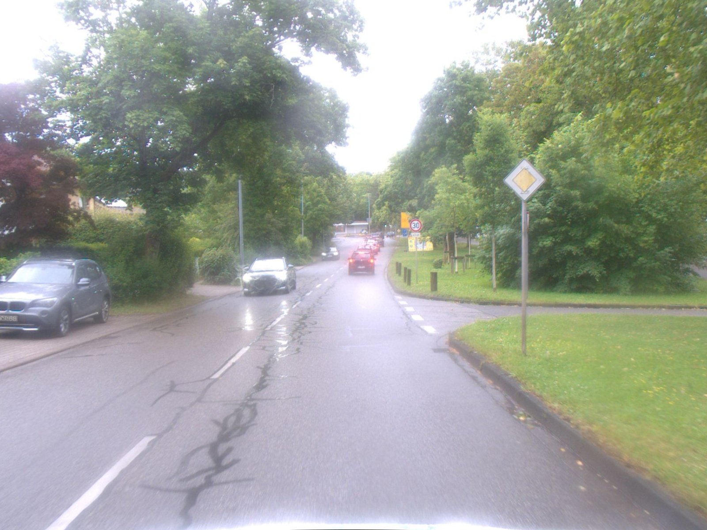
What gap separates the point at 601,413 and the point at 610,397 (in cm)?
81

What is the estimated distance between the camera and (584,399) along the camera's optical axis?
22.2 ft

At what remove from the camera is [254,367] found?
9.85m

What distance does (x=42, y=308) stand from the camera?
14480 mm

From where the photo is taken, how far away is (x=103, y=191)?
79.9 feet

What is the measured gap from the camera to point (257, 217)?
45.0 meters

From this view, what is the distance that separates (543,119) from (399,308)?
30.9m

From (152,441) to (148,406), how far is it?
150 cm

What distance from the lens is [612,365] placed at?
8.79 meters

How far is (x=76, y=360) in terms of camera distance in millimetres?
11611

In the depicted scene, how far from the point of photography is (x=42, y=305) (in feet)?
47.6

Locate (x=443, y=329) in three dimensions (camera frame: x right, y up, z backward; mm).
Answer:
(1880, -1293, -14937)

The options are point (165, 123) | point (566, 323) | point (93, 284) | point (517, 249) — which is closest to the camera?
point (566, 323)

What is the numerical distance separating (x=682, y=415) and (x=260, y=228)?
4026 cm

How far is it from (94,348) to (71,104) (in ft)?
29.2

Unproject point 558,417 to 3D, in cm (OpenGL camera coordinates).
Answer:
(188, -133, -655)

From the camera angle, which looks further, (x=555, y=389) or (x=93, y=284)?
(x=93, y=284)

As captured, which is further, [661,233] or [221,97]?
[661,233]

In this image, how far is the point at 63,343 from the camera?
14.0 m

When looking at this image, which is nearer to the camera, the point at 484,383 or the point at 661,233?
the point at 484,383

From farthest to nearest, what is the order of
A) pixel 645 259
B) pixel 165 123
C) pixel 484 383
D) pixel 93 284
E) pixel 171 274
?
pixel 645 259, pixel 171 274, pixel 165 123, pixel 93 284, pixel 484 383

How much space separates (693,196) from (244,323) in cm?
2125

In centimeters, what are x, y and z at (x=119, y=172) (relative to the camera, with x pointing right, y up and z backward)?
(-783, 296, -2385)
